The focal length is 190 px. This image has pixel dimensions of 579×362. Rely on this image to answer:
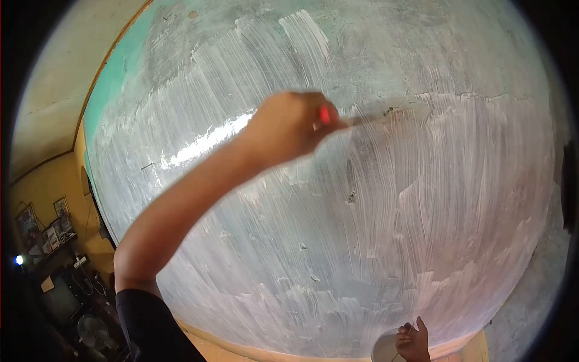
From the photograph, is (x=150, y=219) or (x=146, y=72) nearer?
(x=150, y=219)

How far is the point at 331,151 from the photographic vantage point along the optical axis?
0.367 m

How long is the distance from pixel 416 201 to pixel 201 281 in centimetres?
87.0

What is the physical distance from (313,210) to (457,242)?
1.441 feet

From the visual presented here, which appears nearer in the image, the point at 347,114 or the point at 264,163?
the point at 264,163

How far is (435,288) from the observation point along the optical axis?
1.398 feet

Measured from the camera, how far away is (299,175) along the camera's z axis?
1.330 feet

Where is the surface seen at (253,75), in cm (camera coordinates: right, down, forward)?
(-8.5, -24.3, 34.5)

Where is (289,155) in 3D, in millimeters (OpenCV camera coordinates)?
(-4, -34, 198)

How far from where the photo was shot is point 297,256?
493 mm

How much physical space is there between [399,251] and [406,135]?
0.294m

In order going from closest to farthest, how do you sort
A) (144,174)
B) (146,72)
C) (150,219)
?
1. (150,219)
2. (146,72)
3. (144,174)

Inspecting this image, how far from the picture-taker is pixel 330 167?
1.251ft

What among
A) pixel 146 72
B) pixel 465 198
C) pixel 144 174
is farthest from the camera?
pixel 144 174

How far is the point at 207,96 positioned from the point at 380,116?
0.402 metres

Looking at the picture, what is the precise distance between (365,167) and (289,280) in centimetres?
41.0

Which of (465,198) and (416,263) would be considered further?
(416,263)

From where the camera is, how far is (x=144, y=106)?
450mm

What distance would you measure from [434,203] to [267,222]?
423 millimetres

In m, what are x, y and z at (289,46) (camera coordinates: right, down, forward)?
(-0.008, -0.289, 0.303)

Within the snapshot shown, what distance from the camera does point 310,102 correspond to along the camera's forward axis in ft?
0.555

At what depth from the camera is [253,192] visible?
0.452 metres

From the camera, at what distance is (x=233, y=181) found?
0.630 feet
